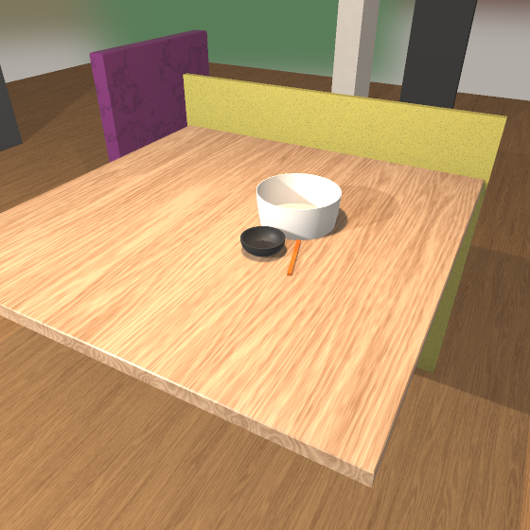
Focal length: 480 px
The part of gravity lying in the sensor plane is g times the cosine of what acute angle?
34°.
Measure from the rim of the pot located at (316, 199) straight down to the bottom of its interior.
2.8 in.
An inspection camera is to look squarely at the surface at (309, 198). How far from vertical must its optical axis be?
82°.
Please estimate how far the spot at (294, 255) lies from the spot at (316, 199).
8.8 in.
